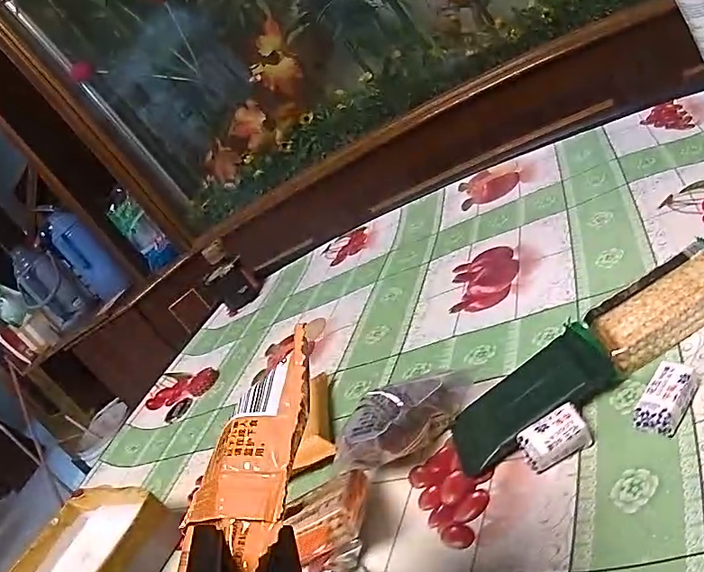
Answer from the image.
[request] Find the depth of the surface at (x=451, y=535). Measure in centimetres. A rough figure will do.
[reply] 24
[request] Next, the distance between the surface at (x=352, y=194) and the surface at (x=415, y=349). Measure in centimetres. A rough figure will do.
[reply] 102
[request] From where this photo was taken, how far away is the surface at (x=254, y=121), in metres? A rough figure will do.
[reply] 1.39
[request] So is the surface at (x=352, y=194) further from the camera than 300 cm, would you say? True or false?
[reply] False
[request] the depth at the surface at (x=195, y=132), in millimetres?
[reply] 1491
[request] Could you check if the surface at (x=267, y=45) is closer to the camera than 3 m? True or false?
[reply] True
